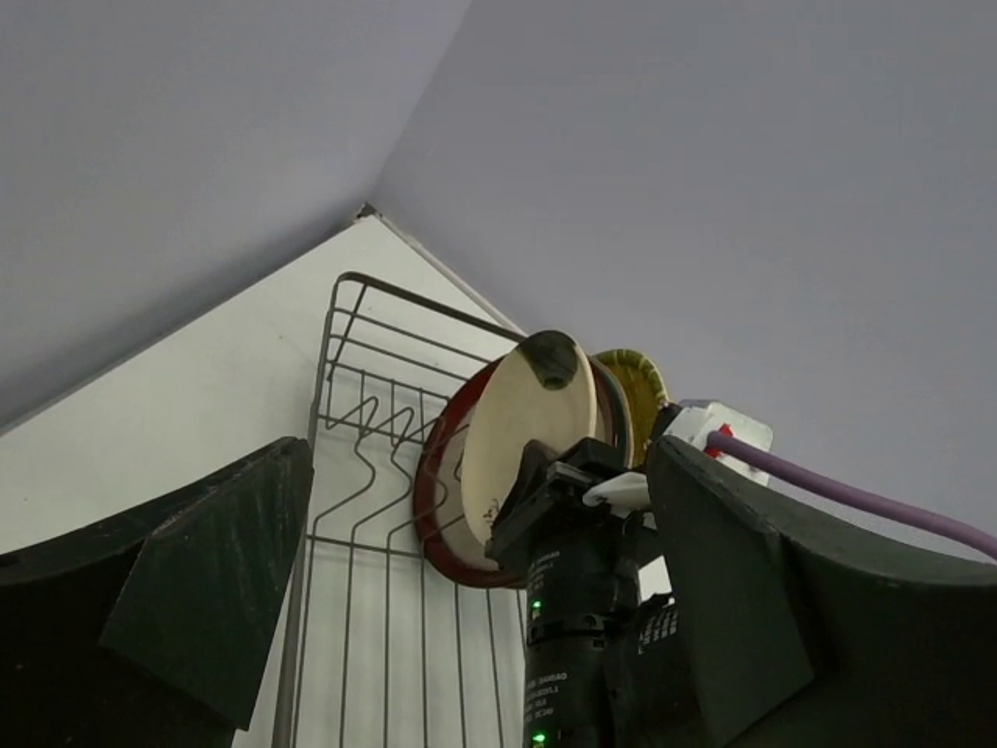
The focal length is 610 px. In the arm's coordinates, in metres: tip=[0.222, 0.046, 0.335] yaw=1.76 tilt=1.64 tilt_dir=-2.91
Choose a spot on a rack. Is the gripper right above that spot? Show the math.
Rack: at (402, 655)
Going straight down, the gripper lands at: (192, 740)
Error right in the image ≈ 0.124 m
Error up in the image ≈ 0.072 m
Image right, in the arm's axes = (cos(yaw), sin(yaw)) = (cos(1.76), sin(1.76)) = (-0.188, 0.982)
Image up, in the arm's axes = (-sin(yaw), cos(yaw)) = (-0.982, -0.188)
Move = error right × image right + error up × image up = 0.124 × (-0.188, 0.982) + 0.072 × (-0.982, -0.188) = (-0.094, 0.108) m
New position = tip + move = (0.222, 0.046) + (-0.094, 0.108) = (0.128, 0.154) m
Distance to move = √((-0.094)² + 0.108²) = 0.143 m
Lined up (within 0.02 m)? 0.143 ≥ 0.02, so no
